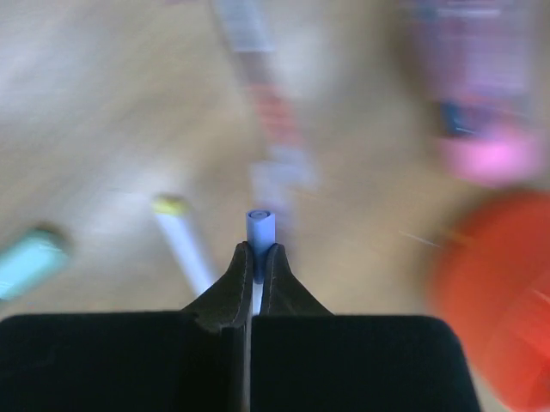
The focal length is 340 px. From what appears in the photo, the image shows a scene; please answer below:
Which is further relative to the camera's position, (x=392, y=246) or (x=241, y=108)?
(x=392, y=246)

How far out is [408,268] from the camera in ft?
0.883

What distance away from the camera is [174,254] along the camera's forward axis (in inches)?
8.81

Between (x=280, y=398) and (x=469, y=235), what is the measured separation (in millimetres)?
268

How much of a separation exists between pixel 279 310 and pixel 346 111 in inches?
6.25

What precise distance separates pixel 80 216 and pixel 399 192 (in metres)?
0.209

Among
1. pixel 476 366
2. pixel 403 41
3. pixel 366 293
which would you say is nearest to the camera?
pixel 403 41

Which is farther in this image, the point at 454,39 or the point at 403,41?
the point at 403,41

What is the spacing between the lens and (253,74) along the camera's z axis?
7.42 inches

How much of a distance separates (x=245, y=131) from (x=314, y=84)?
0.049 meters

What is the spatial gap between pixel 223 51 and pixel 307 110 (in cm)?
5.8

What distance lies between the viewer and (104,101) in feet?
0.589

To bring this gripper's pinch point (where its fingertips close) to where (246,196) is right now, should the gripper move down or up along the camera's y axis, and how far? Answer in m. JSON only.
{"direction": "up", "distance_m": 0.027}

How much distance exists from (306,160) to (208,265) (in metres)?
0.096

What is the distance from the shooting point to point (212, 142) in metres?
0.199

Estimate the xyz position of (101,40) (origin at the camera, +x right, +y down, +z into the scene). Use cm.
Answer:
(-8.8, -8.4, 16.8)

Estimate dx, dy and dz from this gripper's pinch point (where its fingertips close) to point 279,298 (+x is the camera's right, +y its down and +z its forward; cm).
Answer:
(0.7, 0.4, -6.2)

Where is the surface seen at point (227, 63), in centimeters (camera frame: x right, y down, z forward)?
(-2.7, -7.9, 18.4)

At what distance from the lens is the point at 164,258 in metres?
0.224

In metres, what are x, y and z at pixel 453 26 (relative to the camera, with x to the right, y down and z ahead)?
(0.087, -0.089, 0.164)

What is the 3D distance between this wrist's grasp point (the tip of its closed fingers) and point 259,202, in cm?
7.5

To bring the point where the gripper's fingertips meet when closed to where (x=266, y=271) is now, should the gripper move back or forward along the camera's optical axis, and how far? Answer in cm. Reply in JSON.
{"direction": "back", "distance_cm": 4.0}

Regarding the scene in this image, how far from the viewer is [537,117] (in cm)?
23.5

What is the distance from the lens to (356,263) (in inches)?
10.11

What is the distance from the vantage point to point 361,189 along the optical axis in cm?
23.1

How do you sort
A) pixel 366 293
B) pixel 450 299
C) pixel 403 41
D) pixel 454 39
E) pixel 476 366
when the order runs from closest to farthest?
pixel 454 39, pixel 403 41, pixel 476 366, pixel 450 299, pixel 366 293

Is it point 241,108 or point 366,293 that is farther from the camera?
point 366,293
